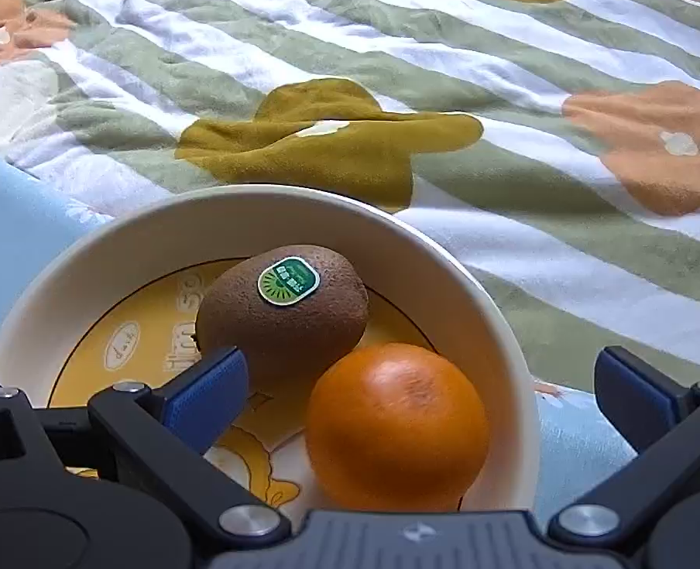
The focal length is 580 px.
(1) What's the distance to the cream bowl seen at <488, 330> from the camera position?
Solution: I'd estimate 7.9 inches.
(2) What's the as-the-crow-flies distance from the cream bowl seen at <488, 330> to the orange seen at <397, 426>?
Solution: Approximately 2.3 inches.
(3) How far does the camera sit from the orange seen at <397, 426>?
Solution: Roughly 6.3 inches.
